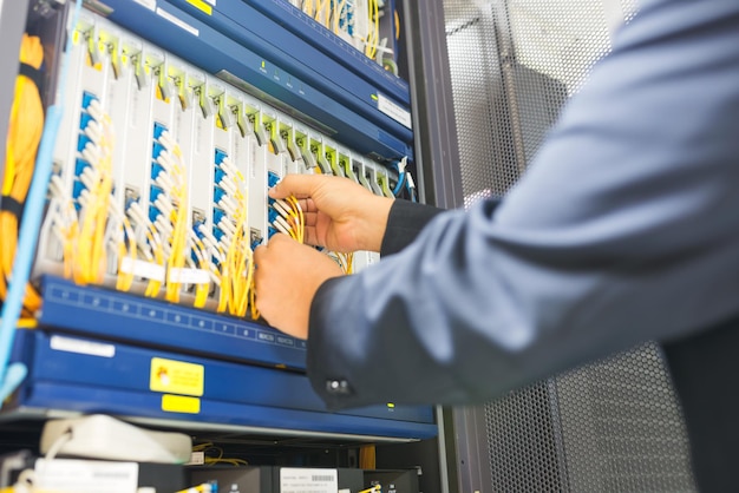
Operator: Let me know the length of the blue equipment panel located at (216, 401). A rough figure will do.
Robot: 44 centimeters
